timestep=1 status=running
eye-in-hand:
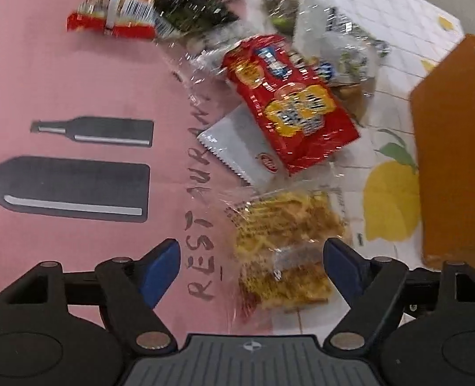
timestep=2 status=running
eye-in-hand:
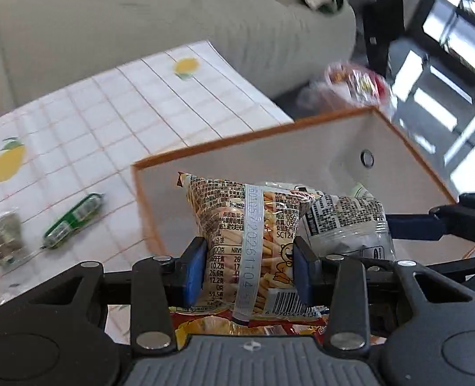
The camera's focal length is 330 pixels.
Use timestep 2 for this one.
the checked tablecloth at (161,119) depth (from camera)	0.456 metres
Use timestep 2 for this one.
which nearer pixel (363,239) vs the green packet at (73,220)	pixel (363,239)
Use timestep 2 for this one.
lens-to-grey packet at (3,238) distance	0.283 metres
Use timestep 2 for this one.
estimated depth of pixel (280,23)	0.769 metres
